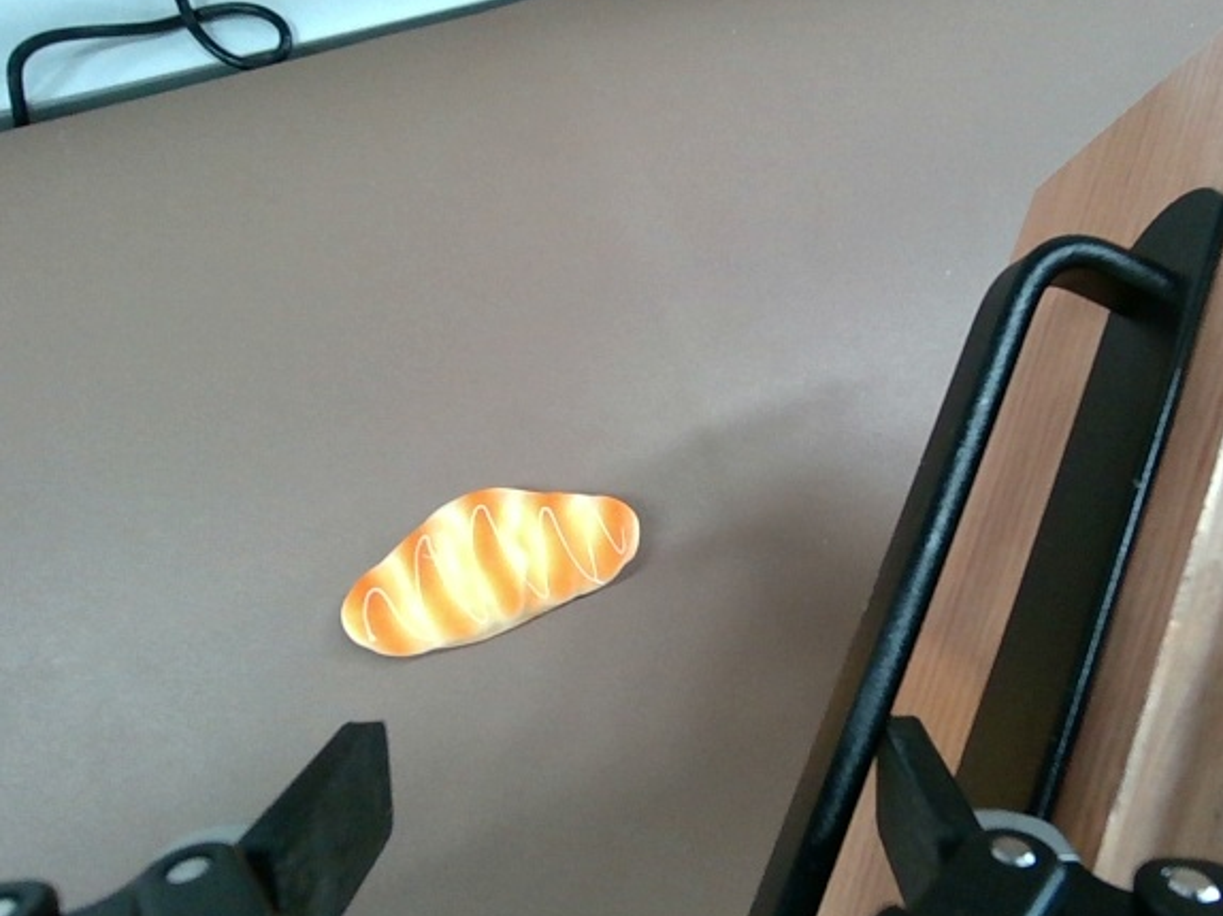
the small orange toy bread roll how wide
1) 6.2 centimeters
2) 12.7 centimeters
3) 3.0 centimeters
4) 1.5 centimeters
1) 6.2 centimeters
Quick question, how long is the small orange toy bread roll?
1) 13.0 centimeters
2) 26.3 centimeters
1) 13.0 centimeters
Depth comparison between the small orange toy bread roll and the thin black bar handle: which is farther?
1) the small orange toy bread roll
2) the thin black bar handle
1) the small orange toy bread roll
